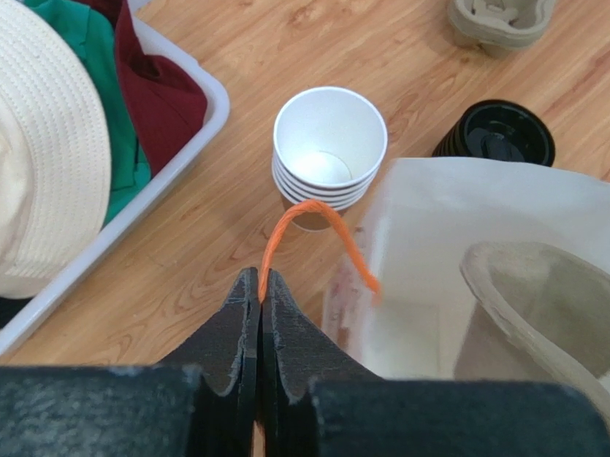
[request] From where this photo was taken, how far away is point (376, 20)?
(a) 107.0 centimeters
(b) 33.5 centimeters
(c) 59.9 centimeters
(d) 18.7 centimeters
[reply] (c)
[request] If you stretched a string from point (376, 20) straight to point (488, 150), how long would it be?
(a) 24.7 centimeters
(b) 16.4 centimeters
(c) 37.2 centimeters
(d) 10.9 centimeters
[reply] (a)
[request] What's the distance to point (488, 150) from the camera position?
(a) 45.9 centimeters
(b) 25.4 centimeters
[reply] (a)
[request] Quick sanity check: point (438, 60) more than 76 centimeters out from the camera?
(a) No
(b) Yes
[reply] (a)
